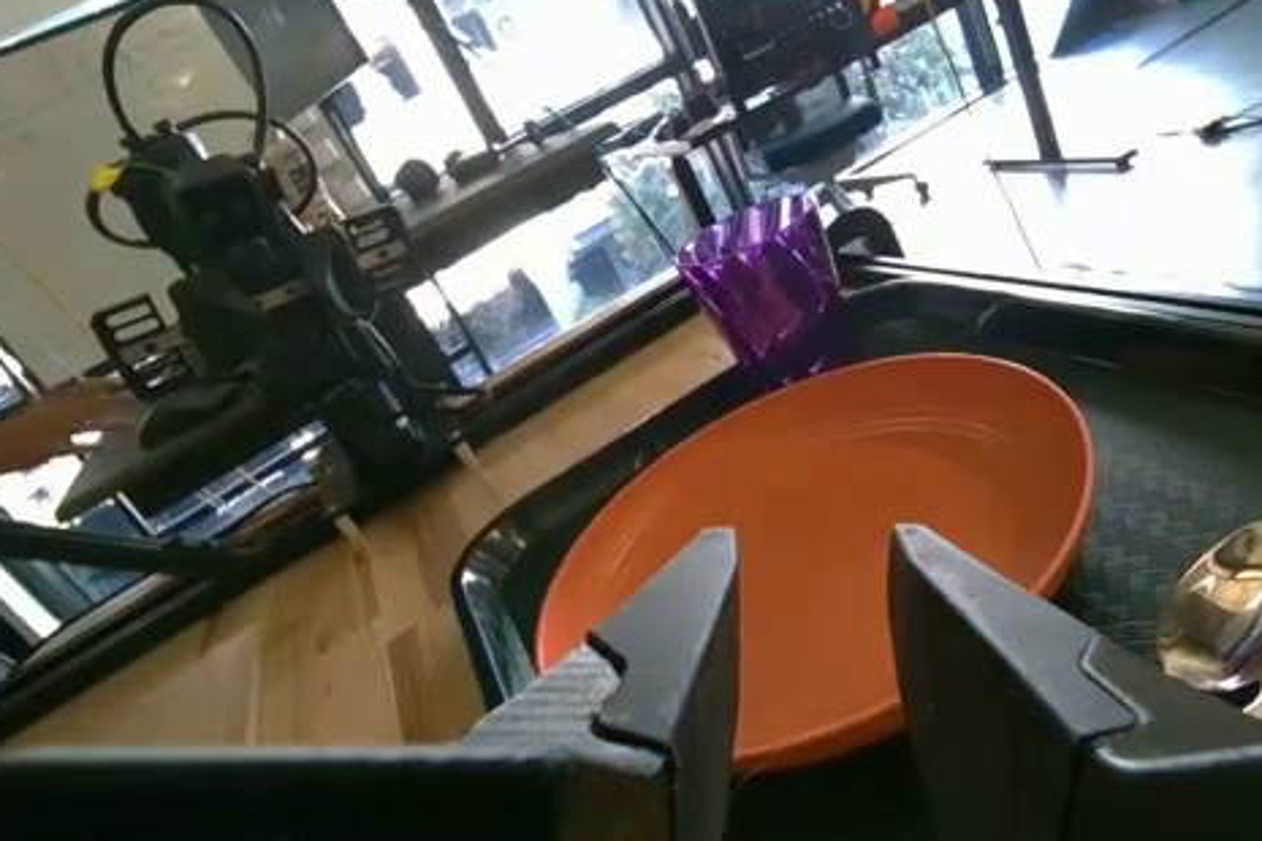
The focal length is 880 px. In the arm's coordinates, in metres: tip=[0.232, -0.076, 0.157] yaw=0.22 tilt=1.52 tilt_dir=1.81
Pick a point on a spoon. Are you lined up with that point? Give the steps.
Spoon: at (1238, 611)
Going straight down, the gripper lands: below the picture
Gap right in the picture ≈ 0.088 m
Gap up in the picture ≈ 0.125 m
Picture right, in the arm's axes = (cos(yaw), sin(yaw)) = (cos(0.22), sin(0.22)) = (0.976, 0.218)
Picture up, in the arm's axes = (-sin(yaw), cos(yaw)) = (-0.218, 0.976)
Move = gap right × picture right + gap up × picture up = 0.088 × (0.976, 0.218) + 0.125 × (-0.218, 0.976) = (0.059, 0.141) m
Target = tip + move = (0.232, -0.076) + (0.059, 0.141) = (0.291, 0.065) m
Length of the move = √(0.059² + 0.141²) = 0.153 m
Lined up (within 0.02 m)? 0.153 ≥ 0.02, so no
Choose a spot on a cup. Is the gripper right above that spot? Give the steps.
Cup: at (755, 264)
Going straight down, the gripper lands: below the picture
Gap right in the picture ≈ -0.026 m
Gap up in the picture ≈ 0.398 m
Picture right, in the arm's axes = (cos(yaw), sin(yaw)) = (cos(0.22), sin(0.22)) = (0.976, 0.218)
Picture up, in the arm's axes = (-sin(yaw), cos(yaw)) = (-0.218, 0.976)
Move = gap right × picture right + gap up × picture up = -0.026 × (0.976, 0.218) + 0.398 × (-0.218, 0.976) = (-0.112, 0.383) m
Target = tip + move = (0.232, -0.076) + (-0.112, 0.383) = (0.120, 0.307) m
Length of the move = √((-0.112)² + 0.383²) = 0.399 m
Lined up (within 0.02 m)? 0.399 ≥ 0.02, so no
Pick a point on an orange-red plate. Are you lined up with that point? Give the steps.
Orange-red plate: at (934, 440)
Going straight down, the gripper lands: below the picture
Gap right in the picture ≈ 0.028 m
Gap up in the picture ≈ 0.294 m
Picture right, in the arm's axes = (cos(yaw), sin(yaw)) = (cos(0.22), sin(0.22)) = (0.976, 0.218)
Picture up, in the arm's axes = (-sin(yaw), cos(yaw)) = (-0.218, 0.976)
Move = gap right × picture right + gap up × picture up = 0.028 × (0.976, 0.218) + 0.294 × (-0.218, 0.976) = (-0.037, 0.293) m
Target = tip + move = (0.232, -0.076) + (-0.037, 0.293) = (0.195, 0.217) m
Length of the move = √((-0.037)² + 0.293²) = 0.295 m
Lined up (within 0.02 m)? 0.295 ≥ 0.02, so no
